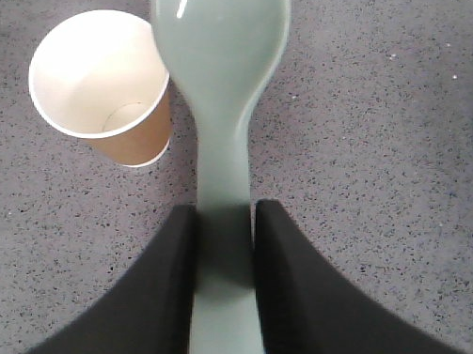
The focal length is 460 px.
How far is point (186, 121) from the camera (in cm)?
42.0
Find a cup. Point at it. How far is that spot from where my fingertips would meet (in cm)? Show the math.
Where the fingertips would meet: at (224, 232), depth ≈ 12.0 cm
Cup: at (98, 75), depth ≈ 36.3 cm
Forward = object depth - fingertip depth = 36.3 - 12.0 = 24.3 cm
Right of the fingertips ≈ -9.9 cm
Down from the fingertips ≈ -6.2 cm
Distance = sqrt(forward^2 + right^2 + down^2) = sqrt(24.3^2 + (-9.9)^2 + (-6.2)^2) = 27.0 cm
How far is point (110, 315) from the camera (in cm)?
7.0
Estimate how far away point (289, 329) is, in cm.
6.5
